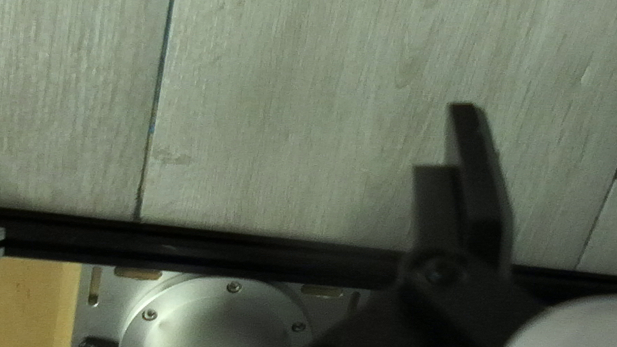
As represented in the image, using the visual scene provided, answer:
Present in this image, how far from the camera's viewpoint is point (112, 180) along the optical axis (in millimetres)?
448

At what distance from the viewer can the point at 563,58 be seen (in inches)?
17.12

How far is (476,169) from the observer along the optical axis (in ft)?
0.397

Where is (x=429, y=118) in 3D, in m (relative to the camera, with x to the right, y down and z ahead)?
(0.076, -0.035, 0.447)

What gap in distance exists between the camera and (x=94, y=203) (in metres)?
0.454

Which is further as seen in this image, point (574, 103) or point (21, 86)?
point (574, 103)

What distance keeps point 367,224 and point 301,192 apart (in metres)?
0.051

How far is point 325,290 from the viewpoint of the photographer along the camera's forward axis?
19.88 inches

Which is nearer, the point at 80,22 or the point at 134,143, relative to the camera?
the point at 80,22

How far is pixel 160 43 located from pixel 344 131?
0.392 ft

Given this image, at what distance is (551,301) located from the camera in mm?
513

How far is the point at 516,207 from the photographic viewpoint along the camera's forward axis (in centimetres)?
48.8

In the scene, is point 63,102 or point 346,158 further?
point 346,158

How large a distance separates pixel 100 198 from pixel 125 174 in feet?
0.071

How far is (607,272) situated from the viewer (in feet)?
1.727

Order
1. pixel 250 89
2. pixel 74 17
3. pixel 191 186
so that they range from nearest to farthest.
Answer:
pixel 74 17 → pixel 250 89 → pixel 191 186

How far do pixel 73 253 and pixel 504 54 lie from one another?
28.3cm

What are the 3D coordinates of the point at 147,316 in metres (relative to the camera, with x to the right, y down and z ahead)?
(-0.104, 0.093, 0.498)

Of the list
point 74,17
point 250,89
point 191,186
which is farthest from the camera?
point 191,186

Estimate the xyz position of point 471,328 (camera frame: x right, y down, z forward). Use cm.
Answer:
(2.2, 2.1, 9.7)

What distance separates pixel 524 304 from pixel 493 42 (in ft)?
1.154

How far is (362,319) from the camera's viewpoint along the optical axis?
107mm

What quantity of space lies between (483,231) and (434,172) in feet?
0.088
